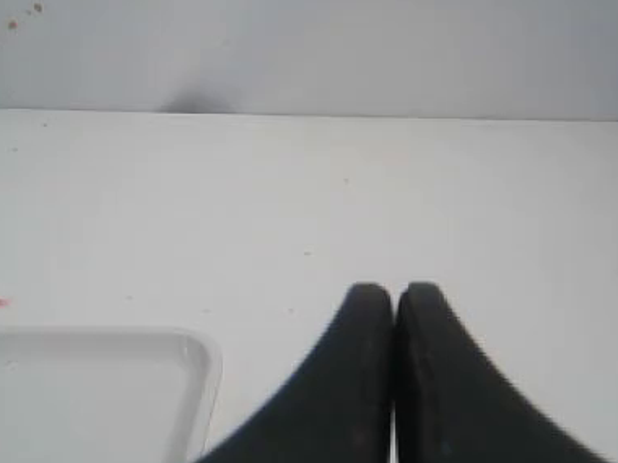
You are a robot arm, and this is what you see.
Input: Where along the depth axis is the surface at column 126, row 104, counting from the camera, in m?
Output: 0.738 m
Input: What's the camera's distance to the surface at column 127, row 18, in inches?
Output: 27.2 in
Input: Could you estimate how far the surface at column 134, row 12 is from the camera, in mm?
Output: 688 mm
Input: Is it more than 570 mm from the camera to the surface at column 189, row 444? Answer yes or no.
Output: No
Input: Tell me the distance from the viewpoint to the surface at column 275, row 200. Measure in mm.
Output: 595 mm
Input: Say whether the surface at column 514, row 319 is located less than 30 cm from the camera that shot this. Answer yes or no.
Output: No
